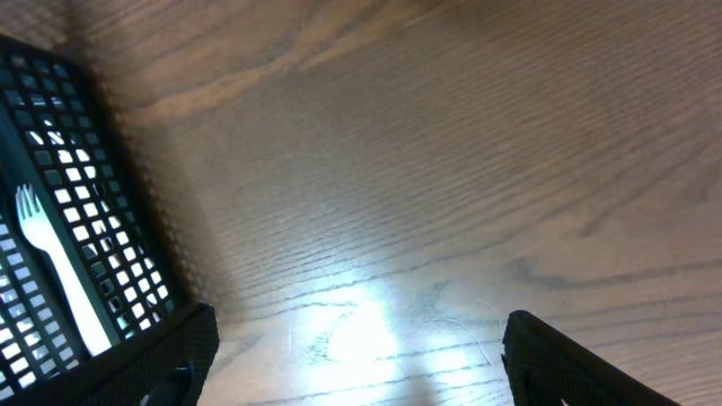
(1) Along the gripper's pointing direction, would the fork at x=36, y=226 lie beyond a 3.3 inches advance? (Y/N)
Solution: Y.
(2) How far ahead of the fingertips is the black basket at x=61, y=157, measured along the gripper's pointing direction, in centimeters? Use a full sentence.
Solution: To be level with the black basket at x=61, y=157, the gripper must still advance 14.1 centimeters.
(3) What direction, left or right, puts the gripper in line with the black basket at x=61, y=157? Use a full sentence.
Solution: Relative to my fingers, the black basket at x=61, y=157 is on my left.
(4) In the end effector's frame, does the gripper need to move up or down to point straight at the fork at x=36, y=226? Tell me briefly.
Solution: Go down.
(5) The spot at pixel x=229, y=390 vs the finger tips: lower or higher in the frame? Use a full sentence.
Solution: The spot at pixel x=229, y=390 is lower in the frame.
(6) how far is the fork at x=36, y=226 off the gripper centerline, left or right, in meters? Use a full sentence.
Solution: The sideways correction needed to align the end effector with the fork at x=36, y=226 is 0.252 meters left.
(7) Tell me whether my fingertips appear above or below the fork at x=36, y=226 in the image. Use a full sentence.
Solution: In the image, the fingertips are below the fork at x=36, y=226.
